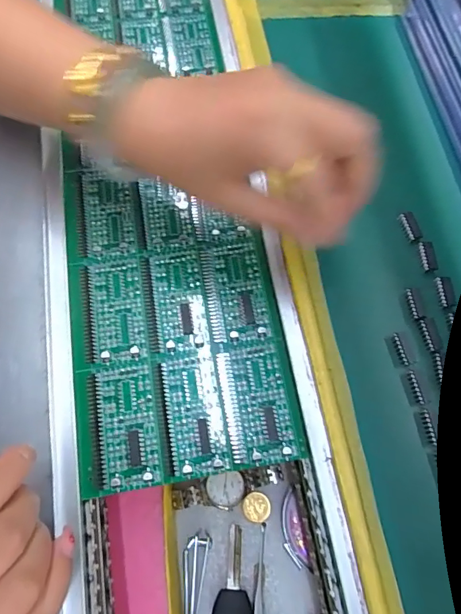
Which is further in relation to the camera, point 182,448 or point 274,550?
point 274,550

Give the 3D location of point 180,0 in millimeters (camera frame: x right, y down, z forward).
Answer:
(-42, -255, 353)

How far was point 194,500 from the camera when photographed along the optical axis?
288 millimetres

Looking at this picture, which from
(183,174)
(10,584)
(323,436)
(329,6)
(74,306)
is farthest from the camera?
(329,6)

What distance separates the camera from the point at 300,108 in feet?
0.584

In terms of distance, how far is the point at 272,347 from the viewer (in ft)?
0.847

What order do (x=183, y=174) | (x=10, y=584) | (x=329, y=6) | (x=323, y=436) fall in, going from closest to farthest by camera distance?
(x=10, y=584) → (x=183, y=174) → (x=323, y=436) → (x=329, y=6)

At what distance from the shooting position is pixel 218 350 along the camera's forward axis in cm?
25.7

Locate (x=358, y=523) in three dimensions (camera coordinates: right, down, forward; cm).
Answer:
(6.5, 11.1, 21.7)

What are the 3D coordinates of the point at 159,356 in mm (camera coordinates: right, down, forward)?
(-43, 30, 255)

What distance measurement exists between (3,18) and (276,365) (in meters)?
0.237

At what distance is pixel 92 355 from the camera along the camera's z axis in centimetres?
25.4

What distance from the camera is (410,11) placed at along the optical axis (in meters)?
0.338

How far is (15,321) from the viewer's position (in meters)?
0.247

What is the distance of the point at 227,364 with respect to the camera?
255 millimetres

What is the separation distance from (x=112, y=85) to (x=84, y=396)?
16.8 centimetres

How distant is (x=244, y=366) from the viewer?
0.254 meters

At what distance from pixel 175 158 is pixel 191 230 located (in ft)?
0.272

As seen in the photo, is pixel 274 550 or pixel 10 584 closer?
pixel 10 584

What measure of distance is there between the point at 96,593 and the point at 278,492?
13.3cm

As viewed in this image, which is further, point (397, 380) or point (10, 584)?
point (397, 380)

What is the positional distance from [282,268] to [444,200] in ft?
0.401

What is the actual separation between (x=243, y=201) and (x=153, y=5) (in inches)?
10.07
